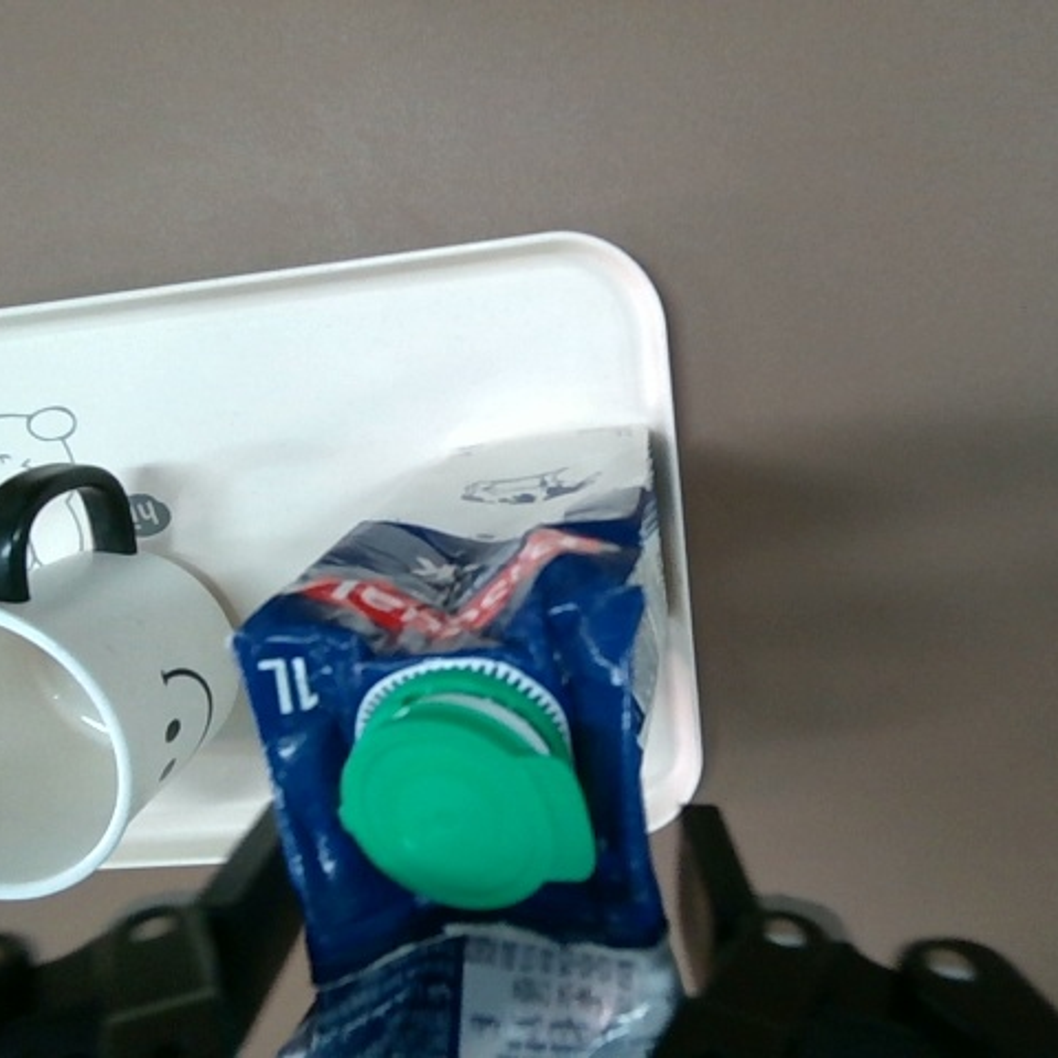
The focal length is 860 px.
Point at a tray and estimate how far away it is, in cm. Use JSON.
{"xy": [254, 406], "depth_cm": 30.6}
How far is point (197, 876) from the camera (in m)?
0.355
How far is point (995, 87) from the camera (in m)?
0.266
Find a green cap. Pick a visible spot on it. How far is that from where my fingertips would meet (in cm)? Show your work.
Where the fingertips would meet: pixel (500, 843), depth ≈ 16.4 cm
Green cap: pixel (459, 792), depth ≈ 11.0 cm
Forward = object depth - fingertip depth = 11.0 - 16.4 = -5.4 cm
Right of the fingertips ≈ -0.2 cm
Down from the fingertips ≈ -2.6 cm
Distance = √(forward² + right² + down²) = √((-5.4)² + (-0.2)² + (-2.6)²) = 6.0 cm
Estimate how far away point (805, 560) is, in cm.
30.6
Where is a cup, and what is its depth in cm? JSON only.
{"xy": [18, 715], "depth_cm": 30.8}
